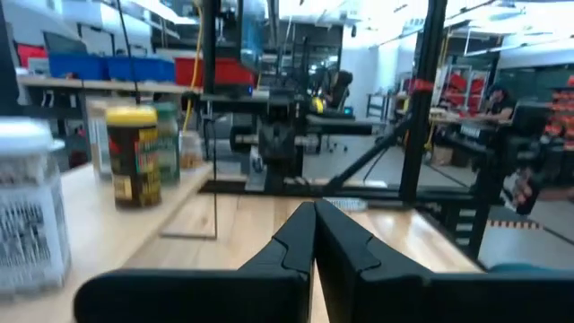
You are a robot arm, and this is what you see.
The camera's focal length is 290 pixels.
Relative to the camera, where is the white-capped jar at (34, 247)? Axes are x right, y up, z backward; units are cm. Answer: -16.2, -5.3, -18.3
